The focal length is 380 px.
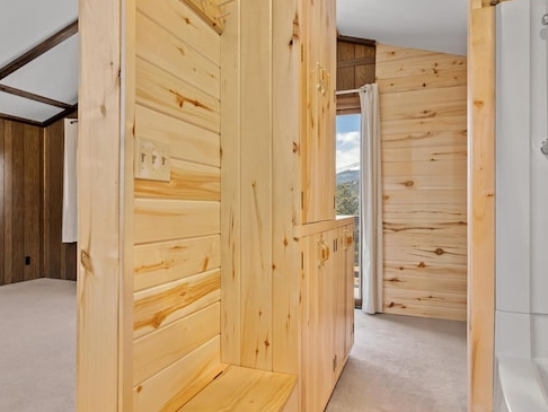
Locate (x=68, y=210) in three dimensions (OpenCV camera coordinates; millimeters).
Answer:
(-2816, 67, 5206)

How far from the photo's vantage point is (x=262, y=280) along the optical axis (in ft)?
4.64

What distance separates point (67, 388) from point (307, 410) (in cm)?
142

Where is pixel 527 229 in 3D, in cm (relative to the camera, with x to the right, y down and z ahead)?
(101, 10, 155)

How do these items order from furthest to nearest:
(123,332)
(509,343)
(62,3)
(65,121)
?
1. (65,121)
2. (62,3)
3. (509,343)
4. (123,332)

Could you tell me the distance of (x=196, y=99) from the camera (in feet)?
4.31

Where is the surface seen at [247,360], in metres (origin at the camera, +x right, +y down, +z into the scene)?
(-0.10, 0.59, 1.43)

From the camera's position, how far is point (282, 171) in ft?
4.60

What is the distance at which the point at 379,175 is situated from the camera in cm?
372

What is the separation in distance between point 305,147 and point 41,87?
15.0ft

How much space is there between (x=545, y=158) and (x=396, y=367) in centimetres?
152

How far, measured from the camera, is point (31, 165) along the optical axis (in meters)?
5.37

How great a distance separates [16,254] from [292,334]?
5197 millimetres

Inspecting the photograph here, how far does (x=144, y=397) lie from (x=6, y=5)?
382 cm

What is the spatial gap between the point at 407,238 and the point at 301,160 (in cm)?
254

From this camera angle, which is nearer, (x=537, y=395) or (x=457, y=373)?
(x=537, y=395)

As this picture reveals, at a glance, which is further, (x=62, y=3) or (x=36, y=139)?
(x=36, y=139)

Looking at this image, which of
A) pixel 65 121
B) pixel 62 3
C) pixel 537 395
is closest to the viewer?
pixel 537 395

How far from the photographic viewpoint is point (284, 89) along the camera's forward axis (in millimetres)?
1409

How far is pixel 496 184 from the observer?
1606 mm

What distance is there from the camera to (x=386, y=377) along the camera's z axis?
2256 millimetres

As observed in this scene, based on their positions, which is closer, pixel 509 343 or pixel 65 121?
pixel 509 343

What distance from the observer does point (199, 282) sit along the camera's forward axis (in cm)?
132
